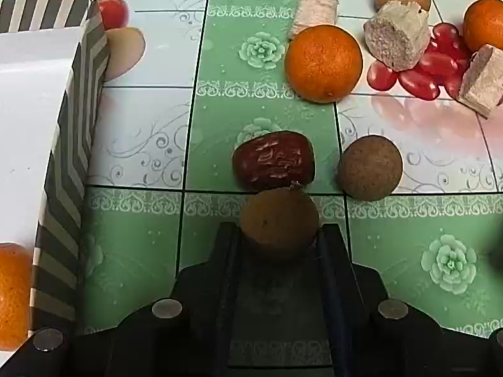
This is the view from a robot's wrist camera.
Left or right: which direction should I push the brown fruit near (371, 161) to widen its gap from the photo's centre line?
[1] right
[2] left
1

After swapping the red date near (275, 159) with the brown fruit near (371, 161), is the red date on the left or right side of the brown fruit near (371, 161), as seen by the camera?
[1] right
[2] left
1

